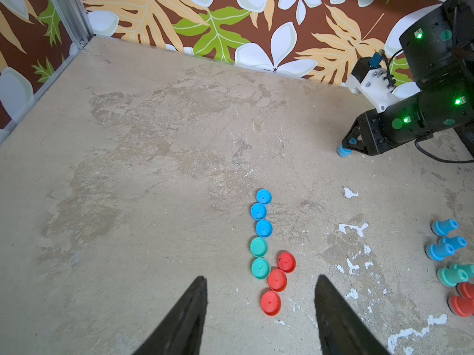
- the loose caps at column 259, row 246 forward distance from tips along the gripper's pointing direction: 0.153 metres
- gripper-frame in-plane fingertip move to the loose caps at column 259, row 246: Left: 0.006 metres; down: 0.132 metres
